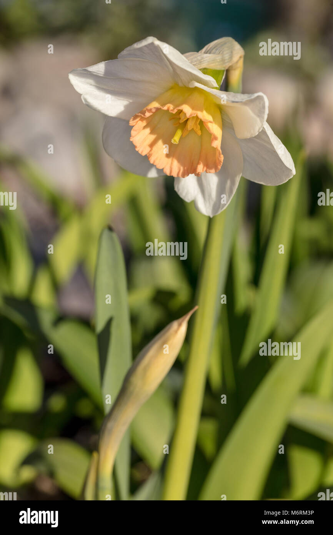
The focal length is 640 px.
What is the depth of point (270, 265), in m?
0.31
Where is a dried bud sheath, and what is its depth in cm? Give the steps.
Pixel: (137, 393)
Edges: (99, 499), (197, 306)
Span in the image = sqrt((197 - 99)**2 + (499 - 306)**2) = 216 px
True span ~ 7.1 cm
Depth = focal length * true span / span in the image = 640 * 7.1 / 216 = 21.0 cm
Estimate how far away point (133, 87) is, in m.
0.22
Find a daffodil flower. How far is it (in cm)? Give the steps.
Pixel: (183, 123)
Edges: (77, 69), (283, 181)
Span in the image = sqrt((283 - 77)**2 + (181 - 69)**2) = 234 px
True span ~ 8.1 cm
Depth = focal length * true span / span in the image = 640 * 8.1 / 234 = 22.2 cm
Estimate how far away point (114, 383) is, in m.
0.25
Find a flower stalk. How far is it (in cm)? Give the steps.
Pixel: (198, 342)
Edges: (176, 499), (240, 60)
Span in the image = sqrt((240 - 176)**2 + (499 - 60)**2) = 444 px
True span ~ 17.0 cm
Depth = focal length * true span / span in the image = 640 * 17.0 / 444 = 24.5 cm
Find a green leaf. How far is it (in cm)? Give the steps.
Pixel: (114, 335)
Edges: (108, 228), (123, 498)
Span in the image = sqrt((123 - 108)**2 + (498 - 228)**2) = 270 px
True span ~ 10.5 cm
Depth = focal length * true span / span in the image = 640 * 10.5 / 270 = 24.9 cm
